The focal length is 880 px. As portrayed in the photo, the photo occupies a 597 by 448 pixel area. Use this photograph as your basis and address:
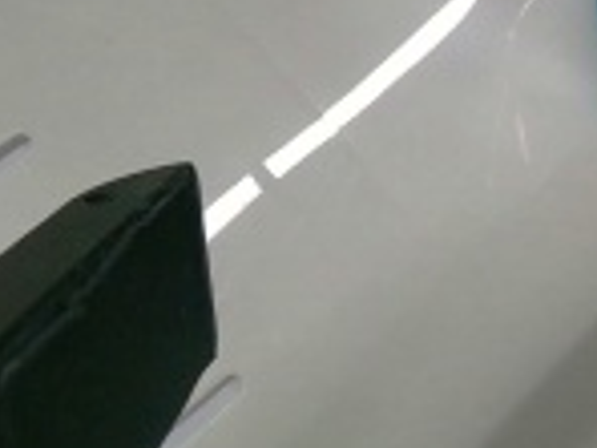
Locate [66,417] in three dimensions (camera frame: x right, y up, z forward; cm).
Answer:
(-1.7, -1.5, 7.5)

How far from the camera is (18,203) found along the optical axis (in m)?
0.194

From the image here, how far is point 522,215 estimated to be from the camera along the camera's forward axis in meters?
0.193

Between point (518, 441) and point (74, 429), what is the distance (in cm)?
12.9

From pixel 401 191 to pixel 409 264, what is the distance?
0.016 m

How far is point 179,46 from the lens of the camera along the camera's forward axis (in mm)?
199

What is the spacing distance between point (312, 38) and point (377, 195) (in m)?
0.039

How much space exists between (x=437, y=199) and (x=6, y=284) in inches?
5.04

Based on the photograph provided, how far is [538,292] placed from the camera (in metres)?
0.190

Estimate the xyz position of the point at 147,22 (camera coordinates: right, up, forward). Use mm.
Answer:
(-31, 44, 200)

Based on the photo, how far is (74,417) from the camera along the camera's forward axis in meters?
0.076

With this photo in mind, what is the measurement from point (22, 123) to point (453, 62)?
9.2 centimetres

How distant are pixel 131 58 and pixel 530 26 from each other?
89mm

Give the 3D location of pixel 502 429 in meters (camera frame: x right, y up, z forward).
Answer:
(0.043, -0.044, 0.185)

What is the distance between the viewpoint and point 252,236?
0.193 m

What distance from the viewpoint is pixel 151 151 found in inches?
7.70

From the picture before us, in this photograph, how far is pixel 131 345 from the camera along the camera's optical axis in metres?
0.084

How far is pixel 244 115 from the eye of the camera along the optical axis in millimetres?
197
